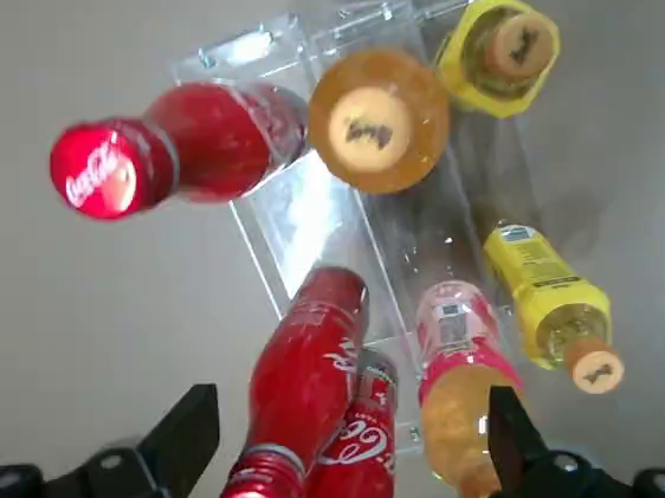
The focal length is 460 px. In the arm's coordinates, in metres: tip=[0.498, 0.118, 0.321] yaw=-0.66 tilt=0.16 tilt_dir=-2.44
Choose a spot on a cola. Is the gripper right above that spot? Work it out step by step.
Cola: at (301, 385)
Spot straight below the gripper: (381, 247)
Offset right in the image: about -0.031 m
Offset up in the image: about -0.028 m
Image right, in the arm's axes = (cos(yaw), sin(yaw)) = (cos(-0.66), sin(-0.66)) = (0.790, -0.613)
Image up, in the arm's axes = (-sin(yaw), cos(yaw)) = (0.613, 0.790)
Move = offset right * image right + offset up * image up = -0.031 * (0.790, -0.613) + (-0.028) * (0.613, 0.790) = (-0.042, -0.003) m
Goal = tip + move = (0.498, 0.118) + (-0.042, -0.003) = (0.456, 0.115) m
Length of the move = sqrt((-0.042)^2 + (-0.003)^2) = 0.042 m
Lined up (within 0.02 m)? 0.042 >= 0.02, so no
